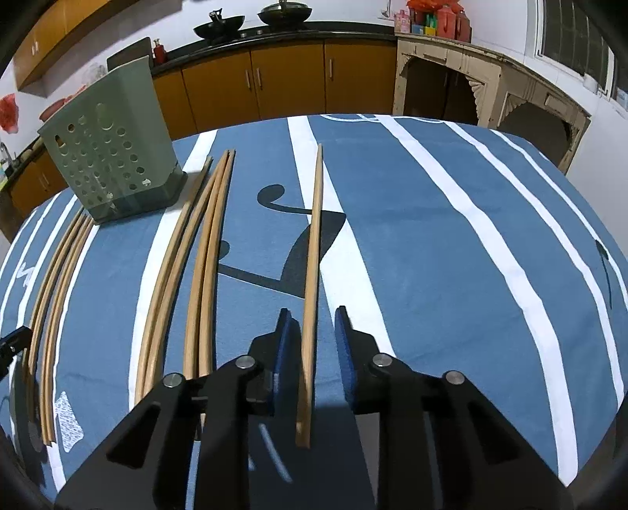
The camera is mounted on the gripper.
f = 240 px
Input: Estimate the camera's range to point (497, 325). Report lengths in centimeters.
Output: 12
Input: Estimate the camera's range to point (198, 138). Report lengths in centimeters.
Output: 30
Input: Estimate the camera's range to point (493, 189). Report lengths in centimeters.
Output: 21
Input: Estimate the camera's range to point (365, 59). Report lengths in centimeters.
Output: 98
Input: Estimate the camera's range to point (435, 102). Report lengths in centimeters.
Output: 120
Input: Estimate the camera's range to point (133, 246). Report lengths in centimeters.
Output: 17
